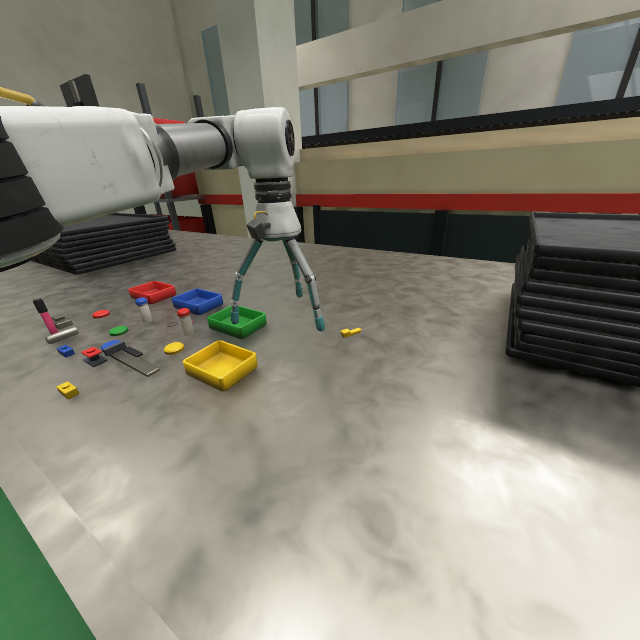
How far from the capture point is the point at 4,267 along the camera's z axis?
0.185 m

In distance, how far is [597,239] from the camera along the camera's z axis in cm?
58.5

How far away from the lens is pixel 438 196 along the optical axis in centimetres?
238.7

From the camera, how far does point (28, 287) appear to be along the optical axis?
45.88 inches

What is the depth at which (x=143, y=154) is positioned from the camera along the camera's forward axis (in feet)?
0.786

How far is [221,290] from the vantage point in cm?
104.8

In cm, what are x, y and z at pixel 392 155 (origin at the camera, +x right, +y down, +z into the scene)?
(64.3, -145.8, 255.4)

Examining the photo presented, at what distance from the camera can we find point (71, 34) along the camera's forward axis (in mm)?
4445

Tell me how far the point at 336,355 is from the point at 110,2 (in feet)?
24.826

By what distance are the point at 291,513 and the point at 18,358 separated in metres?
0.776

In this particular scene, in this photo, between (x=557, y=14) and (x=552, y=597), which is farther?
(x=557, y=14)

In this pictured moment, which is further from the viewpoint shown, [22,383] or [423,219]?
[423,219]

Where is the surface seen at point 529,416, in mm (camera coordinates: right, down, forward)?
(340, 157, 468)

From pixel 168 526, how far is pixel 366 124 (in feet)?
17.772

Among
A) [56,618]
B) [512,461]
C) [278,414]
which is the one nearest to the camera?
[512,461]

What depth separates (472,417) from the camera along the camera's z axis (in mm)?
471

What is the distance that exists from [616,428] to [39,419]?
3.104 ft

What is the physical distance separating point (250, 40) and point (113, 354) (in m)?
2.873

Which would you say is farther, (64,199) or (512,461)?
(512,461)

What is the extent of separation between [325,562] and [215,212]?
165.35 inches

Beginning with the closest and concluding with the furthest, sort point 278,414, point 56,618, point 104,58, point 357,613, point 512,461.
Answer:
point 357,613 → point 512,461 → point 278,414 → point 56,618 → point 104,58

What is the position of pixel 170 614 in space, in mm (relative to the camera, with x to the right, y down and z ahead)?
(-141, 277, 271)

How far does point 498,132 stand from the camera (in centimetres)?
212.1
